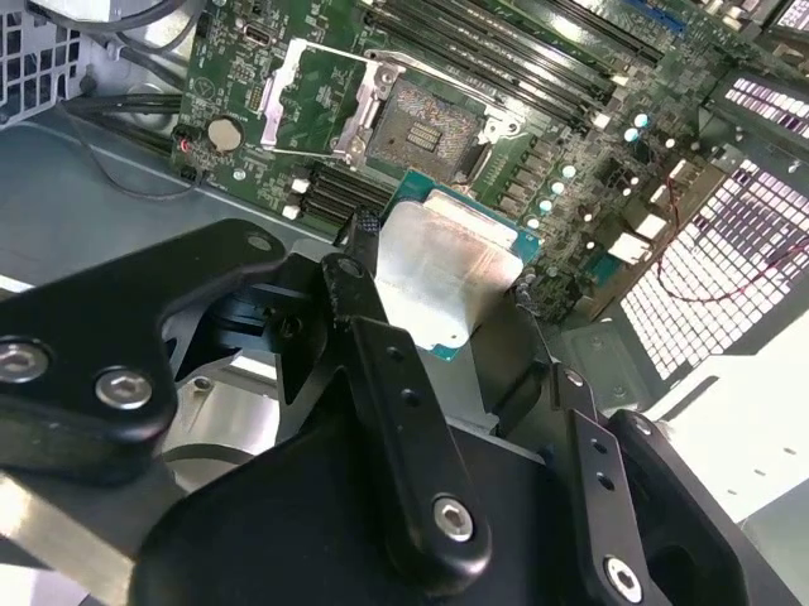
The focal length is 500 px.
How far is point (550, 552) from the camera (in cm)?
7.2
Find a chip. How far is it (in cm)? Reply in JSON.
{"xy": [441, 272], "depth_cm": 14.5}
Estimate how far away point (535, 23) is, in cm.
27.2
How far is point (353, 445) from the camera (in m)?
0.075
